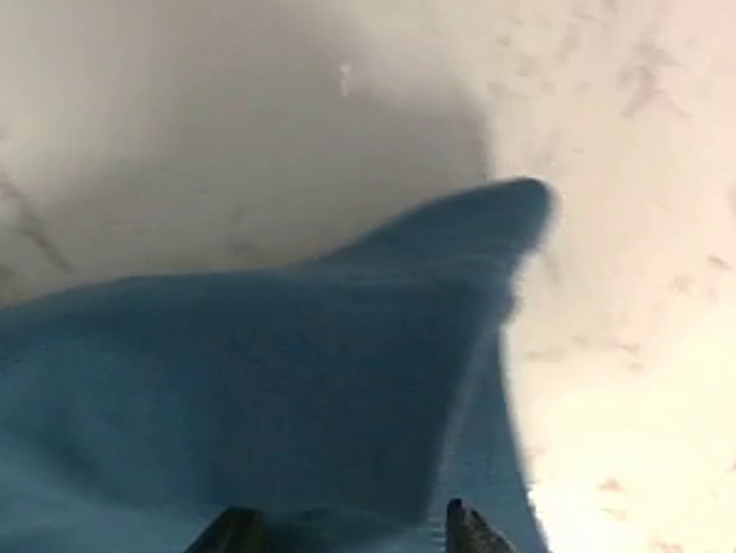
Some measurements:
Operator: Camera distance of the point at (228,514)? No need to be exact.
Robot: Maybe 14 centimeters.
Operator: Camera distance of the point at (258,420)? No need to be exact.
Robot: Maybe 14 centimeters.
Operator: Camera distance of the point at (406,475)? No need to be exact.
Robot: Maybe 15 centimeters.
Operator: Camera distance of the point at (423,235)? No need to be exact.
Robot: Maybe 15 centimeters.
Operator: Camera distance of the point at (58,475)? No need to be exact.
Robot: Maybe 14 centimeters.
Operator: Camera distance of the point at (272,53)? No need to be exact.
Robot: Maybe 14 centimeters.
